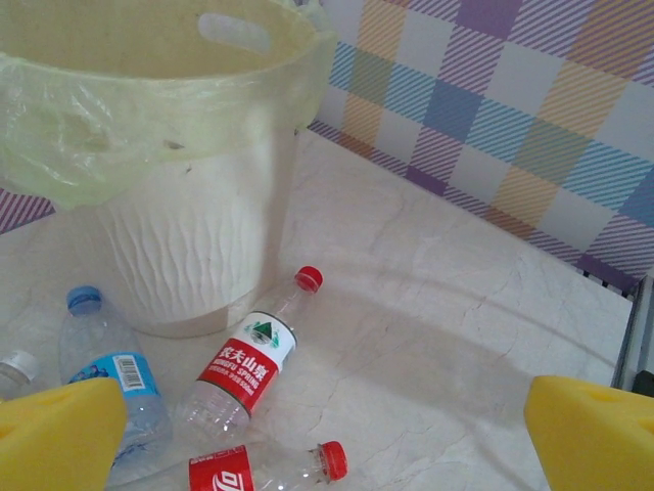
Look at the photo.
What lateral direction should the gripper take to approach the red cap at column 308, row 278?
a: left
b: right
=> a
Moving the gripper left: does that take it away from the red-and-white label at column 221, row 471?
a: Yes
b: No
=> b
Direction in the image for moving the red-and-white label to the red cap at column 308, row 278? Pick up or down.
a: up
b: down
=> a
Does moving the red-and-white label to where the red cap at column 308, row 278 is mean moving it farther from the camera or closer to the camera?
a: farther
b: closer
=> a
